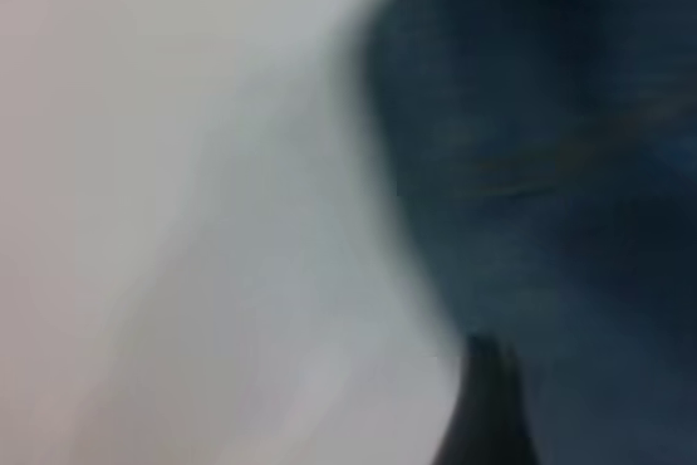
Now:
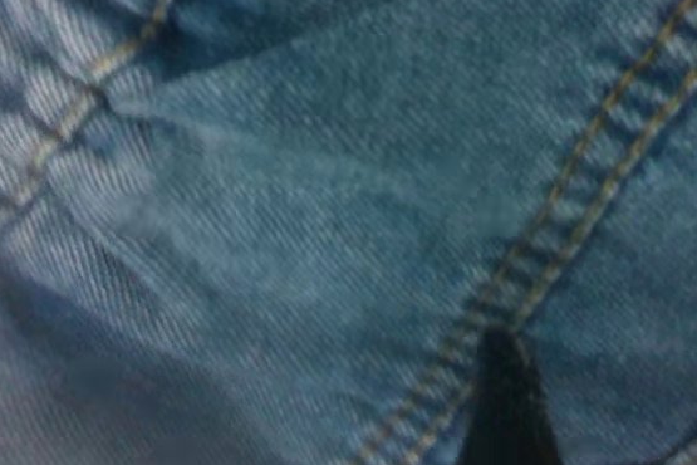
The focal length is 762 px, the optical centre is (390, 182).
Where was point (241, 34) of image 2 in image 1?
out of view
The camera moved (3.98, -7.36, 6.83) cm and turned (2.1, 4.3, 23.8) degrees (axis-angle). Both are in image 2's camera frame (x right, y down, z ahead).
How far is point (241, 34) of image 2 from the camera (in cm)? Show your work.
Same point in image 1: out of view, so can't triangulate
Depth ≈ 11.4 cm
